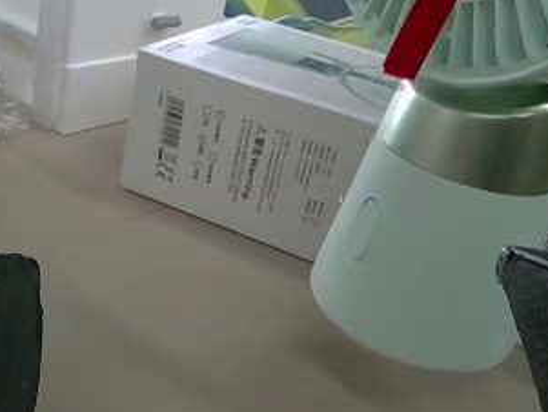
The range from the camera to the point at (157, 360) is 28.3 cm.
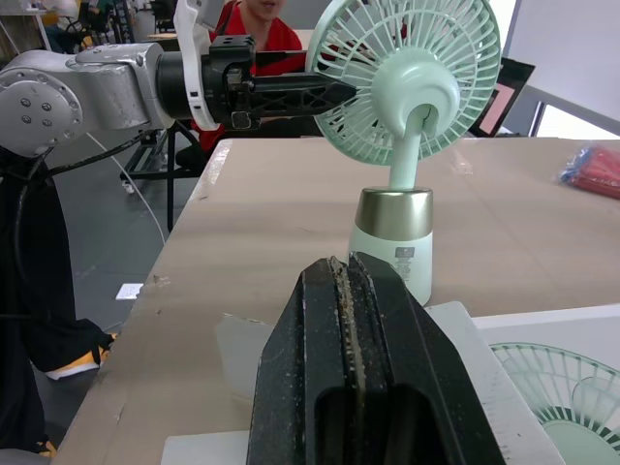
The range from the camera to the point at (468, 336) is 18.0 cm.
